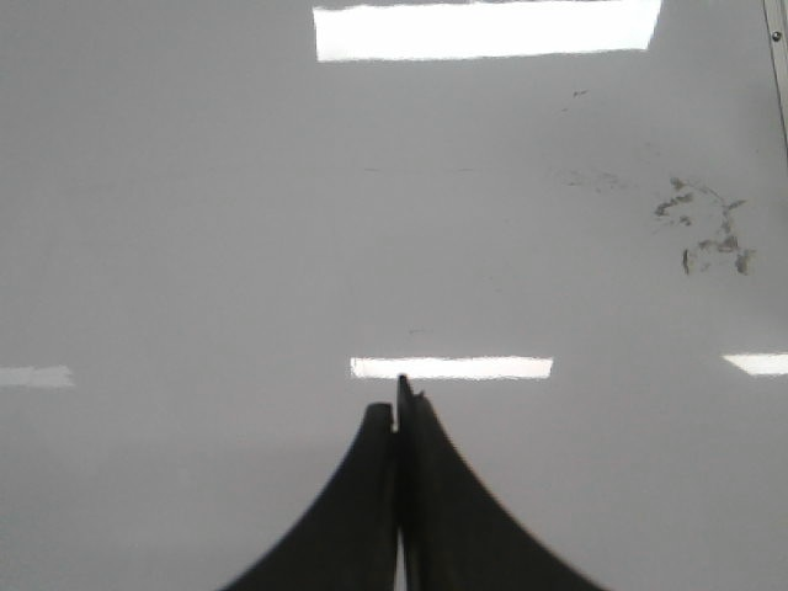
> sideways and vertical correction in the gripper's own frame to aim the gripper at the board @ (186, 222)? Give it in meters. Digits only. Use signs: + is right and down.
-0.125, 0.022
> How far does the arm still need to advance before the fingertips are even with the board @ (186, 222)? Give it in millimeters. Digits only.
250
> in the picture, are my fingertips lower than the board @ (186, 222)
yes
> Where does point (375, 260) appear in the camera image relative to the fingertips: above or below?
above
